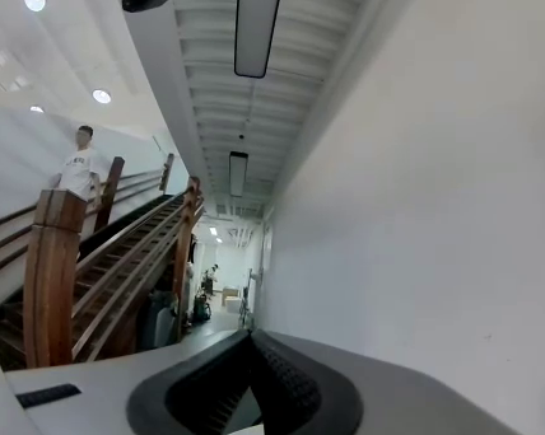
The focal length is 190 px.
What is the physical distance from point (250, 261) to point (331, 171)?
307.5 centimetres

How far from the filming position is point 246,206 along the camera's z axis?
4.032 meters

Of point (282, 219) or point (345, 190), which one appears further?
point (282, 219)

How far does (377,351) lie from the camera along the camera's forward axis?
52.7cm

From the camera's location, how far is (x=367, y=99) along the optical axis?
0.819m

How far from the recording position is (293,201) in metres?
2.002

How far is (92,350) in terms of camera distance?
877mm

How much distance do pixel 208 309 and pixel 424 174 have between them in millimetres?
4074

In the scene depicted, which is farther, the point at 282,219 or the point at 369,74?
the point at 282,219

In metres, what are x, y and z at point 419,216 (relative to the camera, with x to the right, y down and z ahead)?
(0.429, -0.010, 0.500)

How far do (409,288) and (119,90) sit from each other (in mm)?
3625

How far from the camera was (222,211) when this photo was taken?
13.335 feet

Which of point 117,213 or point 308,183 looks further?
point 117,213

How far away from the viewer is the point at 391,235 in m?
0.608

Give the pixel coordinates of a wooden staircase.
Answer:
[61,275]

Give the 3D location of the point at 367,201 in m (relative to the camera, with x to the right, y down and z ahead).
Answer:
(0.397, -0.071, 0.779)

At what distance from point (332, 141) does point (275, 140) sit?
1224mm

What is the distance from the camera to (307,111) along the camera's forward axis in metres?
1.790
